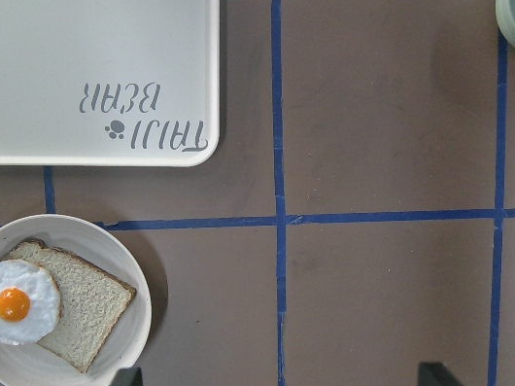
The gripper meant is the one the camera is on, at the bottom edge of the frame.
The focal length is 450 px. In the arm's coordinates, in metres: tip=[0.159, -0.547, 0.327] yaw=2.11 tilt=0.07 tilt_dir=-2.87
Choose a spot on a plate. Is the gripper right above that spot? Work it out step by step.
Plate: at (28, 377)
Going straight down, the gripper lands at: (251, 251)
Offset right in the image ≈ -0.243 m
Offset up in the image ≈ -0.129 m
Image right, in the arm's axes = (cos(yaw), sin(yaw)) = (cos(2.11), sin(2.11)) = (-0.513, 0.858)
Image up, in the arm's axes = (-sin(yaw), cos(yaw)) = (-0.858, -0.513)
Move = offset right × image right + offset up × image up = -0.243 × (-0.513, 0.858) + (-0.129) × (-0.858, -0.513) = (0.235, -0.142) m
Goal = tip + move = (0.159, -0.547) + (0.235, -0.142) = (0.394, -0.689) m
Distance to move = √(0.235² + (-0.142)²) = 0.275 m
Lined up (within 0.02 m)? 0.275 ≥ 0.02, so no
